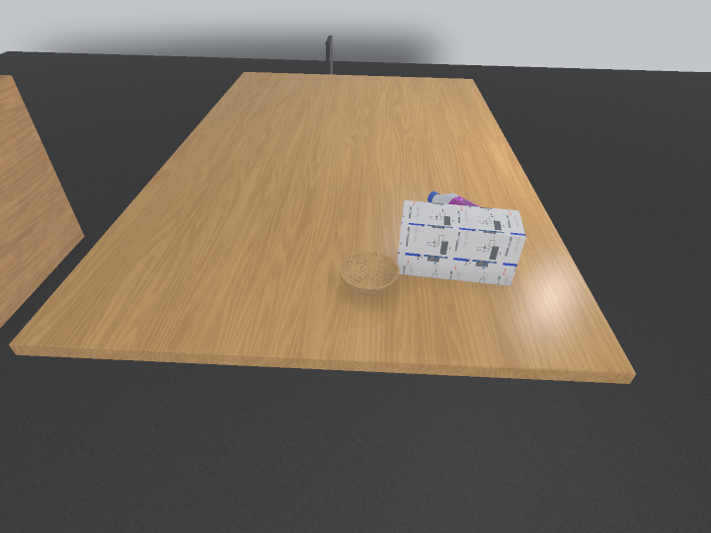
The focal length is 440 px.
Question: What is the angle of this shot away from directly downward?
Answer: 51 degrees

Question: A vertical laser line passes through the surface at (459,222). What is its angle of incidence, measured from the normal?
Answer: 0 degrees

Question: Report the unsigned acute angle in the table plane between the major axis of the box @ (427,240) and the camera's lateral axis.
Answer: 9 degrees

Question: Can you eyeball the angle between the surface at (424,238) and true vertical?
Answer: 0 degrees

